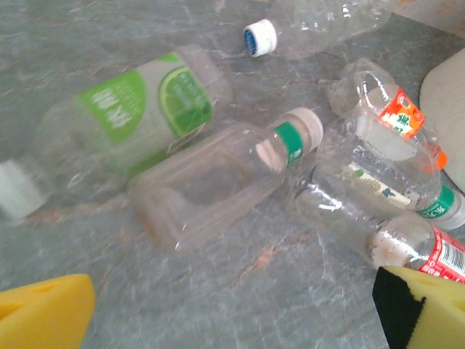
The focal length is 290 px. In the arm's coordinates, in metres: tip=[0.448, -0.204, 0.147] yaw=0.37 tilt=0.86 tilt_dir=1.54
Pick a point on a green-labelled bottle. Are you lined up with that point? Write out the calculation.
Green-labelled bottle: pixel (145, 109)
Going straight down, the gripper lands at: (162, 275)
Offset right in the picture ≈ -0.026 m
Offset up in the picture ≈ 0.098 m
Picture right, in the arm's axes = (cos(yaw), sin(yaw)) = (cos(0.37), sin(0.37)) = (0.932, 0.362)
Picture up, in the arm's axes = (-sin(yaw), cos(yaw)) = (-0.362, 0.932)
Move = offset right × picture right + offset up × picture up = -0.026 × (0.932, 0.362) + 0.098 × (-0.362, 0.932) = (-0.060, 0.082) m
Goal = tip + move = (0.448, -0.204) + (-0.060, 0.082) = (0.388, -0.122) m
Length of the move = √((-0.060)² + 0.082²) = 0.102 m
Lined up (within 0.02 m)? 0.102 ≥ 0.02, so no
